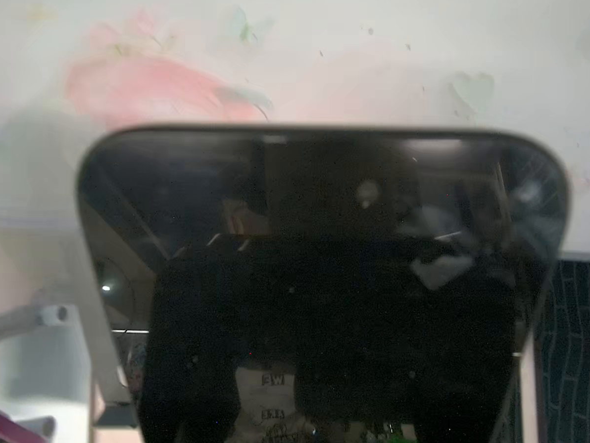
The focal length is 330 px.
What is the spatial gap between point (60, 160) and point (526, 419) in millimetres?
387

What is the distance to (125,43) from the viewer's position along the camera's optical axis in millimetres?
314

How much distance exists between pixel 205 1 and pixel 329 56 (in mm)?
126

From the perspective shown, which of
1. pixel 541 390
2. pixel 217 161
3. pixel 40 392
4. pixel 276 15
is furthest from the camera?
pixel 276 15

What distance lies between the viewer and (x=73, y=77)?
307 millimetres

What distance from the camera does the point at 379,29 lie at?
0.989 ft

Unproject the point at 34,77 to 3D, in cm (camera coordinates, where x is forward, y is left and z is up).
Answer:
(31.0, 22.6, 11.6)

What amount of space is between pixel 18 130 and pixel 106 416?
244 millimetres

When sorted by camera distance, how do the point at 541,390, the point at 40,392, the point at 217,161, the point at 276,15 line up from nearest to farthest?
the point at 217,161 < the point at 541,390 < the point at 40,392 < the point at 276,15

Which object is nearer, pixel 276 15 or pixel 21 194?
pixel 21 194

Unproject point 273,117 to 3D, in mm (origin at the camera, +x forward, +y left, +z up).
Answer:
(282, 16, 78)

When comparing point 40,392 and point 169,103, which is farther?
point 169,103

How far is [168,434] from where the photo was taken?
66 mm

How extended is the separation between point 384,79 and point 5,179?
31.9 centimetres

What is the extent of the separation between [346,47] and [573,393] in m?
0.291

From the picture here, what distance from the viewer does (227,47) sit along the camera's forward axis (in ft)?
1.004

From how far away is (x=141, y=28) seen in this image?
0.318 m

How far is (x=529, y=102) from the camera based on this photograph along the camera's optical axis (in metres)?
0.272

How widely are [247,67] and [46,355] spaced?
0.839 feet

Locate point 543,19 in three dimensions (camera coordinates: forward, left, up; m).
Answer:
(0.294, -0.213, 0.161)

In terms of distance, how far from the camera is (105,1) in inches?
12.99

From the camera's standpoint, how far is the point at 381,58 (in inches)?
11.52
